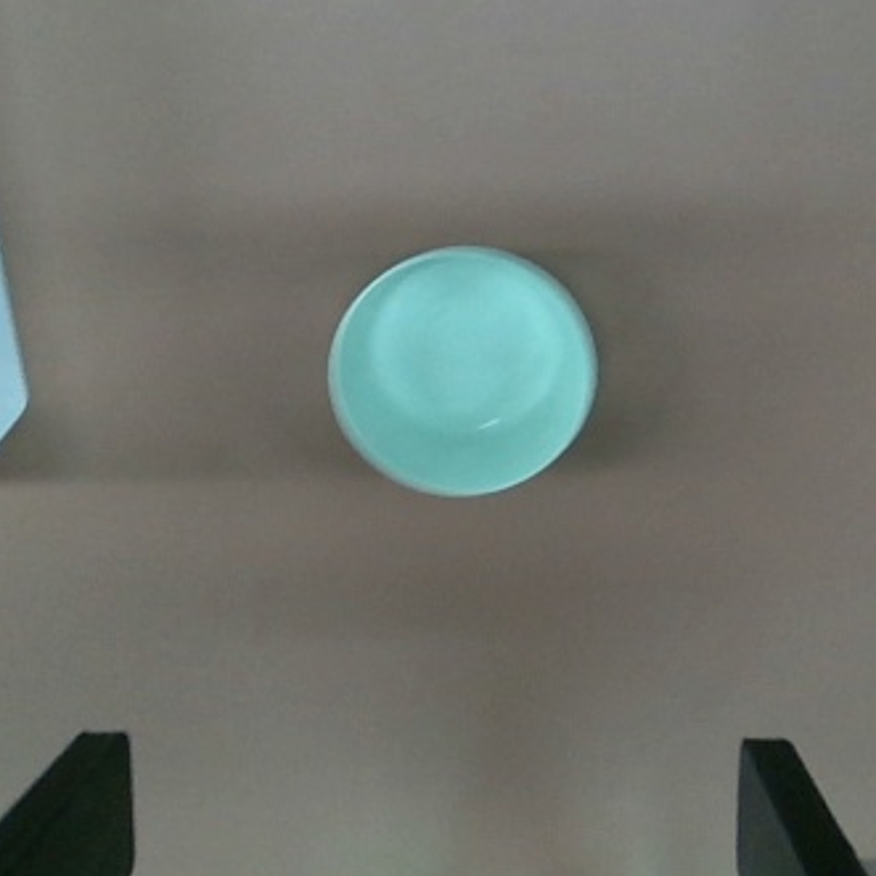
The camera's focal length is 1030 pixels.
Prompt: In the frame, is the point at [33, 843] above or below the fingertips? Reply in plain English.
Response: The point at [33, 843] appears below the fingertips in the frame.

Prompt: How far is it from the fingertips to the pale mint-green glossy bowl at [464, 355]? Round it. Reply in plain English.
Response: It's 36 cm.

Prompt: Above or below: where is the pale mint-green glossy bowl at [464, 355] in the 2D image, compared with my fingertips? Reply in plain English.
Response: The pale mint-green glossy bowl at [464, 355] appears above the fingertips in the 2D image.

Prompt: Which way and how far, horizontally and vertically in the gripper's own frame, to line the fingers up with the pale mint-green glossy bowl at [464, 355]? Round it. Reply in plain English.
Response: Shift 1 cm to the left and 4 cm up.

